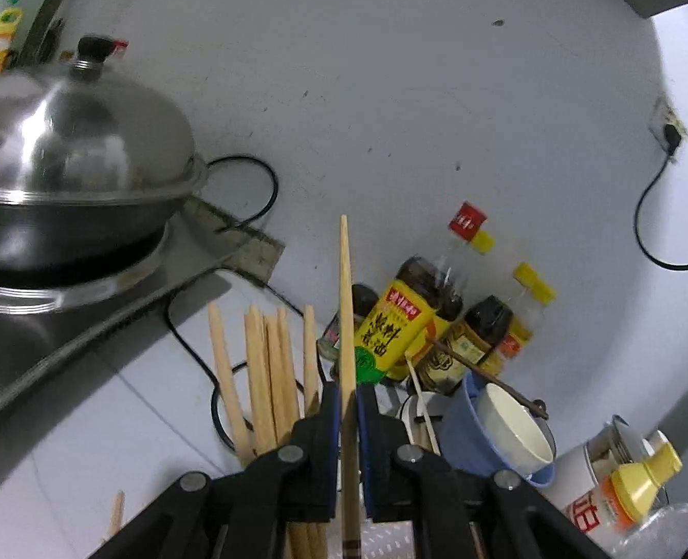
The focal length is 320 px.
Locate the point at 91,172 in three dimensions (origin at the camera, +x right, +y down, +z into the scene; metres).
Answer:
(-0.163, -0.075, 0.148)

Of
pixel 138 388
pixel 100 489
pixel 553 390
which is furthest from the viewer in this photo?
pixel 553 390

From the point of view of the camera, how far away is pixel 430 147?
38.5 centimetres

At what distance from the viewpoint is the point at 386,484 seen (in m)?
0.068

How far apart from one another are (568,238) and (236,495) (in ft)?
1.621

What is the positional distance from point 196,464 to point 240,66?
1.669 feet

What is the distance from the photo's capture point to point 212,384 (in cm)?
28.5

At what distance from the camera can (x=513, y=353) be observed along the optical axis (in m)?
0.397

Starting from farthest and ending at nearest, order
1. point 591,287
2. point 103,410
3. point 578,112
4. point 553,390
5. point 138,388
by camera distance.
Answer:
point 553,390 > point 591,287 > point 578,112 > point 138,388 > point 103,410

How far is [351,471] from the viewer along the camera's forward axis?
0.097 meters

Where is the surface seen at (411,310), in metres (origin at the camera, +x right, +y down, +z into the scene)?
(0.070, 0.032, 0.322)

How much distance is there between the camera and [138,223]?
0.640 ft

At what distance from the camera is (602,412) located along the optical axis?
449 millimetres

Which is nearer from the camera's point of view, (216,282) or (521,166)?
(521,166)

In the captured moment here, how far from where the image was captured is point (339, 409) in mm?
109

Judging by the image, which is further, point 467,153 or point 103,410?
point 467,153

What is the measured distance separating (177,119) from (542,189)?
44.8 cm

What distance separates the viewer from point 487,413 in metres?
0.267

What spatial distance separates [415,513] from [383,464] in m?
0.018

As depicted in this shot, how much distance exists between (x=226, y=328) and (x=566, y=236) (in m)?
0.489

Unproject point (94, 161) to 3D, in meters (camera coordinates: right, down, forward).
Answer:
(-0.163, -0.083, 0.149)

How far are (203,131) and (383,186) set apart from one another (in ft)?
0.963
